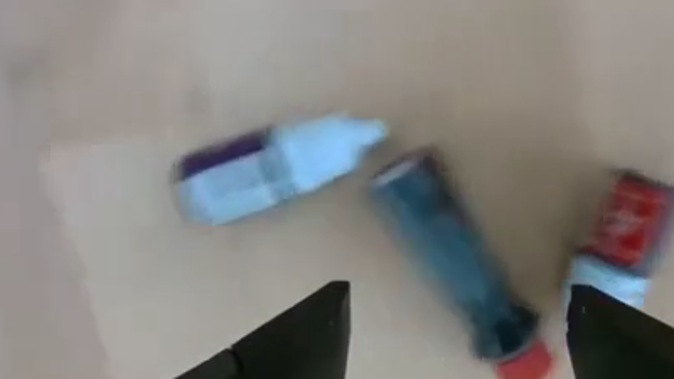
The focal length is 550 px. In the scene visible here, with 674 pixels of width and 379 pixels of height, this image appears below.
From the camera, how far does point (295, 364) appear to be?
0.071m

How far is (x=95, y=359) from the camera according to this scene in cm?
16.5

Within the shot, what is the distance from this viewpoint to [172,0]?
146mm

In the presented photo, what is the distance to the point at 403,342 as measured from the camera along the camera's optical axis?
0.502 feet

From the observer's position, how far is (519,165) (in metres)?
0.141

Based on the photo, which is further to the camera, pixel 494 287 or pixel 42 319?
pixel 42 319

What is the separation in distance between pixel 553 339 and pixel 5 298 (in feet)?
0.512

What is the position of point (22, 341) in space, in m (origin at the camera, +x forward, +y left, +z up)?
(0.167, 0.090, -0.044)

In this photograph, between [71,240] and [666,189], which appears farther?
[71,240]

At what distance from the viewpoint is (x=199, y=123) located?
15.1 cm

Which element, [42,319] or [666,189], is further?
[42,319]

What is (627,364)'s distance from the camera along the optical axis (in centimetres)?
7.5

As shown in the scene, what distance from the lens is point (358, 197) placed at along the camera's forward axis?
14.8 cm

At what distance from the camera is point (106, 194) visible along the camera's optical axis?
0.514ft

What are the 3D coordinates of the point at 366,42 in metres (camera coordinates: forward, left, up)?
(0.142, -0.008, 0.038)

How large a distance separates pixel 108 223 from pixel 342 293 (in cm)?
8.7

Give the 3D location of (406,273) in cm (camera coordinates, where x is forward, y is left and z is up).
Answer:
(15.0, -2.0, -2.3)

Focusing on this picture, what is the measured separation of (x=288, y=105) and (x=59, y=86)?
0.060m

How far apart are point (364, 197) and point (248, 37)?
0.167 ft

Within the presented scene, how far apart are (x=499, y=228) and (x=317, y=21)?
0.238 ft

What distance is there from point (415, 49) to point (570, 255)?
0.228ft
